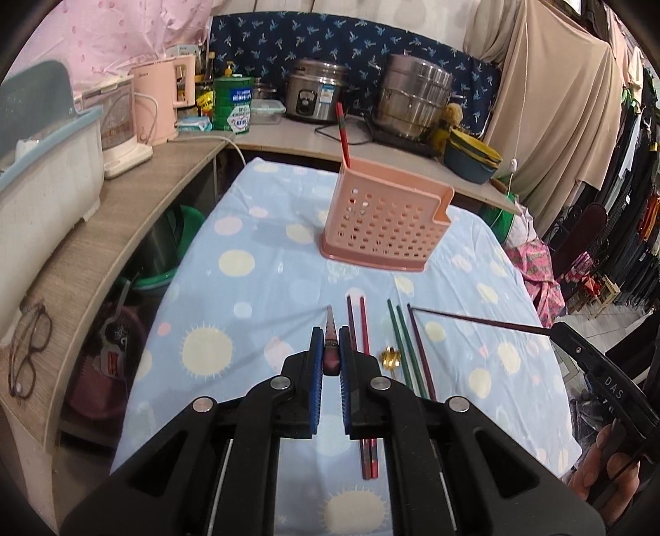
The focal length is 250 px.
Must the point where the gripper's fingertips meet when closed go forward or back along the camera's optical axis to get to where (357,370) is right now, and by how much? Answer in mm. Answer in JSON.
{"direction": "back", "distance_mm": 47}

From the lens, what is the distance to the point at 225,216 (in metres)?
0.404

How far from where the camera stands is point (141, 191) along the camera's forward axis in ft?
1.163

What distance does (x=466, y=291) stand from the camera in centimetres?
41.0

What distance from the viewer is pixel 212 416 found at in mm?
56

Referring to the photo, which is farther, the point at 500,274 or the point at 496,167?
the point at 496,167

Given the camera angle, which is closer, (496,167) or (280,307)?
(280,307)

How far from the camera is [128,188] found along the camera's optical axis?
355 millimetres

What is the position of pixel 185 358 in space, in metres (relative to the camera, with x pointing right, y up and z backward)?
(-0.161, -0.101, -0.235)

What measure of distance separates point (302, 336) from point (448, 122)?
3.490 feet

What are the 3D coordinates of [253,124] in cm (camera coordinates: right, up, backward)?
(-27.0, 49.8, -75.4)

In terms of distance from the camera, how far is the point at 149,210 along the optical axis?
1.059ft

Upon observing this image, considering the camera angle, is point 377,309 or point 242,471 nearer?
point 242,471

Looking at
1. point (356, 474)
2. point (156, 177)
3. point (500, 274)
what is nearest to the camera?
point (356, 474)

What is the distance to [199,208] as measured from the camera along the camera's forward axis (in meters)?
0.729

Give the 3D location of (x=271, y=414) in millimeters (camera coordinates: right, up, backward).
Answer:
(-17, -41, -61)

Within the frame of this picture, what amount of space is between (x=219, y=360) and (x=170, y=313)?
0.301 feet

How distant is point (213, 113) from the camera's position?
0.603 meters

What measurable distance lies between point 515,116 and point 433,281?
1.136 metres

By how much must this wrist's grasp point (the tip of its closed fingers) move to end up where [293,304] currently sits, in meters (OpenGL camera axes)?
(-0.048, -0.012, -0.189)

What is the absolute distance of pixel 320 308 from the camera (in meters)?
0.325

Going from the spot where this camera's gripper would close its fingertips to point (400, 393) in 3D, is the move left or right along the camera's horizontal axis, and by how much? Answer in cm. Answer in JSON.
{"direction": "right", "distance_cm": 2.2}

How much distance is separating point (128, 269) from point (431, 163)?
101.9cm

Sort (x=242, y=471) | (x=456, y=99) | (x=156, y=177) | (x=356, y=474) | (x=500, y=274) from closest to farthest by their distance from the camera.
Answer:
(x=242, y=471)
(x=356, y=474)
(x=156, y=177)
(x=500, y=274)
(x=456, y=99)

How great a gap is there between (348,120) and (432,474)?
1.221 m

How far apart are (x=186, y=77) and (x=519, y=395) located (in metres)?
0.968

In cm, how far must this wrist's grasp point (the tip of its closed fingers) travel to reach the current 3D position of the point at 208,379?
18.2
